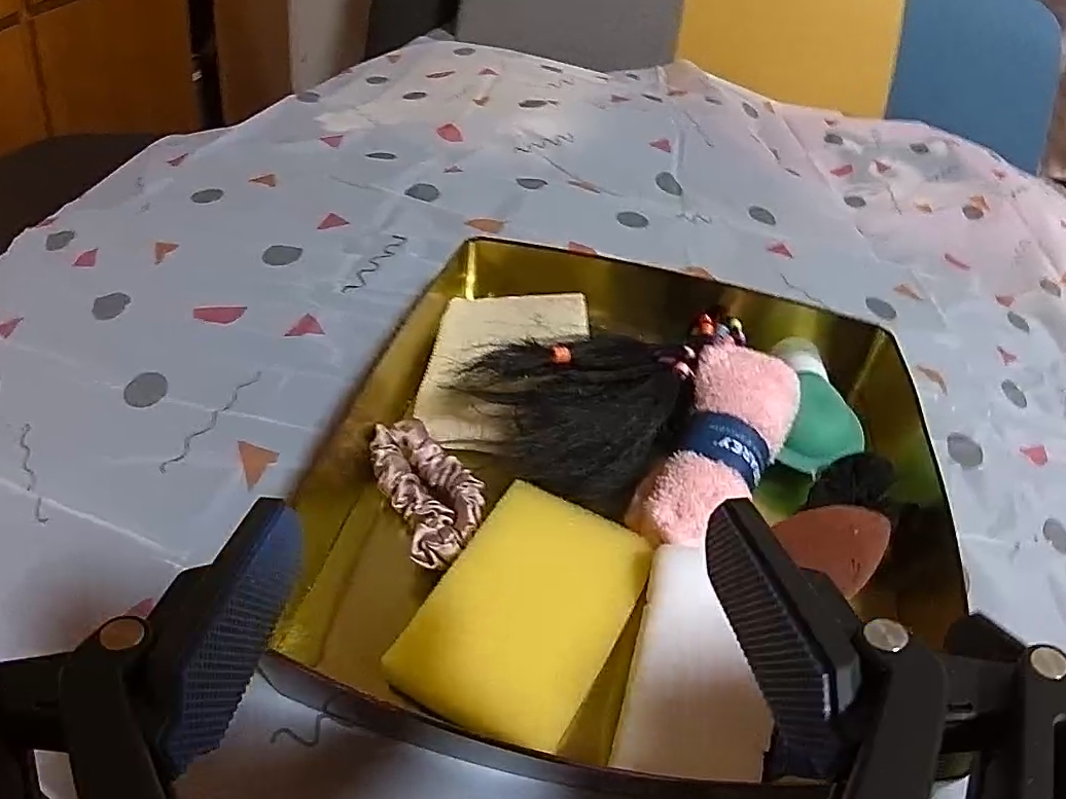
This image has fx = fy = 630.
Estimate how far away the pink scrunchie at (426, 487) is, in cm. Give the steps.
Physical size ≈ 3.9 cm
Opposite edges: (392, 507), (469, 470)
Size in pixels = √((469 − 392)² + (507 − 470)²) = 85 px
Distance from the camera = focal length × physical size / size in pixels = 630 × 3.9 / 85 = 28.9 cm
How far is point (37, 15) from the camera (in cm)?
62.8
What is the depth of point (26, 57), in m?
0.636
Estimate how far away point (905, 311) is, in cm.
45.8
